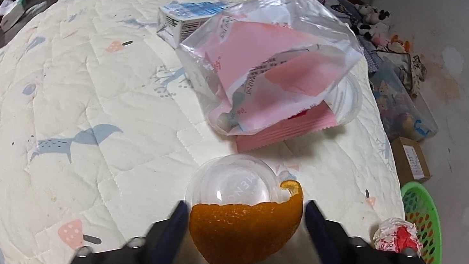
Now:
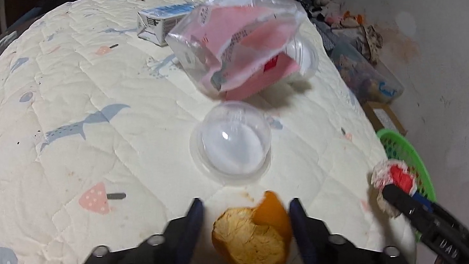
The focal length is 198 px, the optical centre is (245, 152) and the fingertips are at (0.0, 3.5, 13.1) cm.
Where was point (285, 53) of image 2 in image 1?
[322, 102]
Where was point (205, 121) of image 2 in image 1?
[204, 168]
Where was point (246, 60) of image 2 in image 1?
[270, 100]
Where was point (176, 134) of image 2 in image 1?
[165, 179]
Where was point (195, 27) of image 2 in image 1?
[213, 41]
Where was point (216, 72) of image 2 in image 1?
[224, 112]
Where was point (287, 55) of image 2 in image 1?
[324, 103]
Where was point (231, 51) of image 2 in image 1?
[251, 84]
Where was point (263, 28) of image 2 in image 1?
[299, 60]
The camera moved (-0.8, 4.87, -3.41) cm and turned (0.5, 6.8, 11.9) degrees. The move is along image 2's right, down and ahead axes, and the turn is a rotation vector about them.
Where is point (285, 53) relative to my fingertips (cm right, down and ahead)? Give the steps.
In image 1: (322, 102)
Lens distortion: too large to triangulate
Depth by eye ≈ 17.4 cm
Right of the camera ≈ 4.0 cm
Down from the camera ≈ -9.8 cm
From the fingertips = (right, down, depth) − fingertips = (4.0, -9.8, 17.4) − (0.0, 3.5, 13.1) = (4.0, -13.3, 4.3) cm
Between the fingers? no
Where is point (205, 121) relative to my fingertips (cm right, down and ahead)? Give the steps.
In image 1: (204, 168)
Lens distortion: small
With the camera's turn undone = (204, 168) rotated by (-0.5, -6.8, -11.9) degrees = (183, 181)
Disparity in y = 181 − 121 = 60 px
Pixels from centre = 181 − 152 = 29 px
Depth = (focal length × move down − pixels from centre × move ahead) ÷ disparity = (198 × 4.87 − 29 × (-3.41)) ÷ 60 = (964.26 − (-98.89)) ÷ 60 = 1063.15 ÷ 60 = 17.7 cm
Right of the camera = (x − centre x) × depth ÷ focal length = (205 − 245) × 17.7 ÷ 198 = -3.6 cm
Down from the camera = (y − centre y) × depth ÷ focal length = (121 − 152) × 17.7 ÷ 198 = -2.8 cm
From the fingertips = (right, down, depth) − fingertips = (-3.6, -2.8, 17.7) − (0.0, 3.5, 13.1) = (-3.6, -6.3, 4.6) cm
Between the fingers? no
